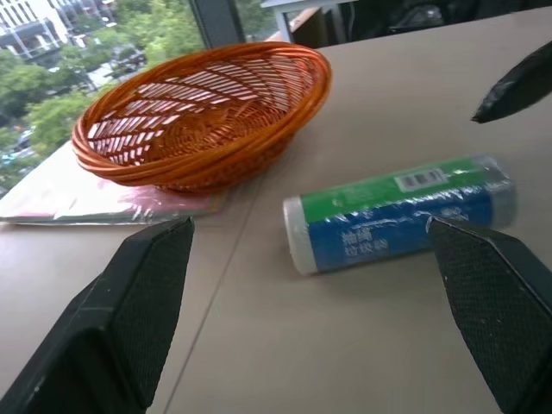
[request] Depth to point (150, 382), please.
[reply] 7 cm
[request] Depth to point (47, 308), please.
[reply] 28 cm
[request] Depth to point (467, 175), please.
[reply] 21 cm
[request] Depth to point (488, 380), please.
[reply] 7 cm
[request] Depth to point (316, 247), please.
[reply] 21 cm
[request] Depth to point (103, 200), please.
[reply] 38 cm
